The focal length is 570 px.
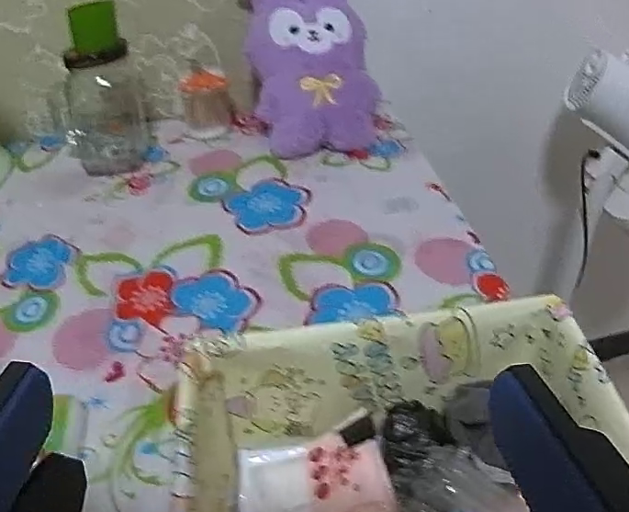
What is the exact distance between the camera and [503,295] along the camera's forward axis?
0.431 meters

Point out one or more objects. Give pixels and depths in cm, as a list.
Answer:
- purple plush bunny [316, 80]: 58.5 cm

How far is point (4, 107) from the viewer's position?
25.97 inches

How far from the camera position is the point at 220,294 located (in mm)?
439

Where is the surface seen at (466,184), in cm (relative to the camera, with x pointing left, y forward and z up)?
(-23.8, 86.2, 10.9)

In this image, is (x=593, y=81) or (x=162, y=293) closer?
(x=162, y=293)

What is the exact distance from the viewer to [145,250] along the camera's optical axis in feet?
1.600

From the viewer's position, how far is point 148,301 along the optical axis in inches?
17.07

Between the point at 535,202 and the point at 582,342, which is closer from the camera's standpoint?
the point at 582,342

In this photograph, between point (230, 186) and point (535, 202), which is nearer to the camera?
point (230, 186)

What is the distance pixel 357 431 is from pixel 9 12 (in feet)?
2.114

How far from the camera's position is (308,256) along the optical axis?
474 mm

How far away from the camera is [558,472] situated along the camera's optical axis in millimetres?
88

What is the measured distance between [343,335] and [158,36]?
1.751 ft

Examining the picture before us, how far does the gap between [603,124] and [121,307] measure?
0.605 m

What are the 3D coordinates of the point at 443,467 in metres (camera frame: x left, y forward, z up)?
(-0.057, 0.230, -0.092)

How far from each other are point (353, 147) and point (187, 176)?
0.184m

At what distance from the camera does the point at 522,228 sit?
93.7cm
